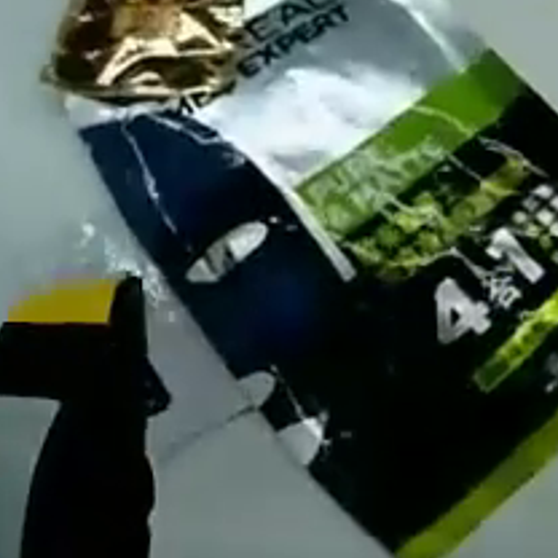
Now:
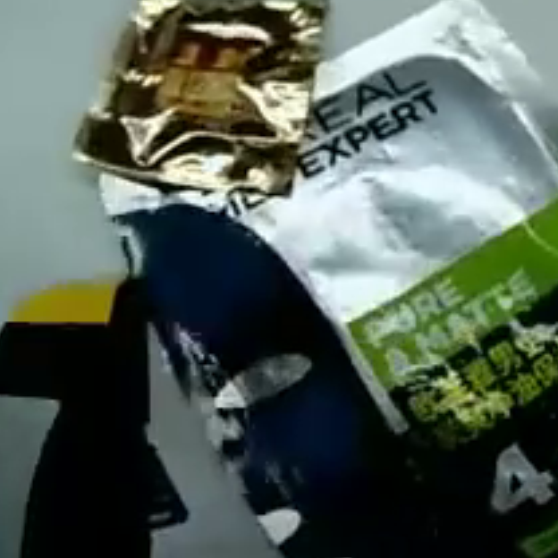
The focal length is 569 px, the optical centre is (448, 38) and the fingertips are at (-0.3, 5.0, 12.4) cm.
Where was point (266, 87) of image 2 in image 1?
[206, 12]
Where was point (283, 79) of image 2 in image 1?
[219, 5]
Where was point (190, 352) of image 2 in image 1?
[163, 238]
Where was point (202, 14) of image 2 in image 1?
out of view
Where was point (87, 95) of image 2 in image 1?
[50, 37]
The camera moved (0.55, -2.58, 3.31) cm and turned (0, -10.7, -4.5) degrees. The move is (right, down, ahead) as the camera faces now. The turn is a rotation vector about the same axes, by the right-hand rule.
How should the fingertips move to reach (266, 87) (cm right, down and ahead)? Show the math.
Match in image 1: (206, 12)
Lens distortion: large, but it has little effect on this depth
Without the rotation = (206, 12) rotated by (0, 10.7, 4.5) degrees = (326, 0)
Parallax in y = 0 - 87 = -87 px
Pixels from centre = 0 - 38 = -38 px
Depth = (focal length * move down - pixels from centre * move ahead) / parallax = (569 * (-2.58) - (-38) * 3.31) / (-87) = (-1468.02 - (-125.78)) / (-87) = -1342.24 / (-87) = 15.4 cm
Right of the camera ≈ -5.1 cm
Down from the camera ≈ 1.4 cm
Offset = (right, down, depth) - fingertips = (-5.1, 1.4, 15.4) - (-0.3, 5.0, 12.4) = (-4.8, -3.6, 3.0) cm
Would closing now pinch that exact spot? no
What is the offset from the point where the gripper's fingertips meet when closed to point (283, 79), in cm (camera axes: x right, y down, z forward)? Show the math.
Match in image 1: (219, 5)
Lens distortion: large, but it has little effect on this depth
Without the rotation = (219, 5) rotated by (0, 10.7, 4.5) degrees = (338, -6)
Parallax in y = -6 - 79 = -85 px
Pixels from centre = -6 - 38 = -44 px
Depth = (focal length * move down - pixels from centre * move ahead) / parallax = (569 * (-2.58) - (-44) * 3.31) / (-85) = (-1468.02 - (-145.64)) / (-85) = -1322.38 / (-85) = 15.6 cm
Right of the camera ≈ -4.7 cm
Down from the camera ≈ 1.1 cm
Offset = (right, down, depth) - fingertips = (-4.7, 1.1, 15.6) - (-0.3, 5.0, 12.4) = (-4.4, -3.9, 3.2) cm
Would closing now pinch that exact spot? no
